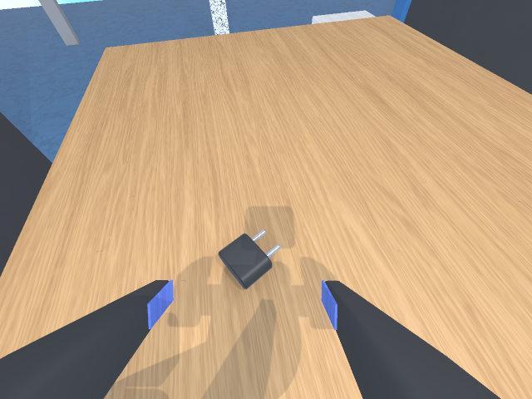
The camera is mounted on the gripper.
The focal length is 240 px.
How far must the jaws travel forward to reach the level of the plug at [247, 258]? approximately 70 millimeters
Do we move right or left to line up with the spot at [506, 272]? right
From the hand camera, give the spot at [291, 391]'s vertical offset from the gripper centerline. down: 80 millimeters
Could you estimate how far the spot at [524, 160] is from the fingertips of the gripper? approximately 349 millimeters
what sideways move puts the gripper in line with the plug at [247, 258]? left: 6 millimeters
